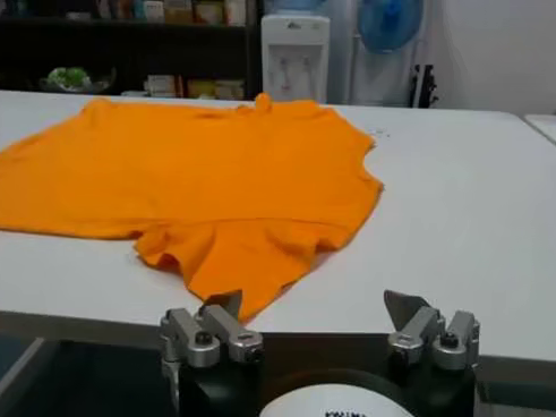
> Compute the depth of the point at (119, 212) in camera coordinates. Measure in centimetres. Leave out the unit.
41.2
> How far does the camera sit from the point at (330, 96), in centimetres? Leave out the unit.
207.6
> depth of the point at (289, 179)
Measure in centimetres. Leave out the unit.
47.5
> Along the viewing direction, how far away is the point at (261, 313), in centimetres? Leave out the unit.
28.8
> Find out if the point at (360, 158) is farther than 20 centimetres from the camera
yep
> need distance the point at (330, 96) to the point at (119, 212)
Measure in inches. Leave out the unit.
72.4
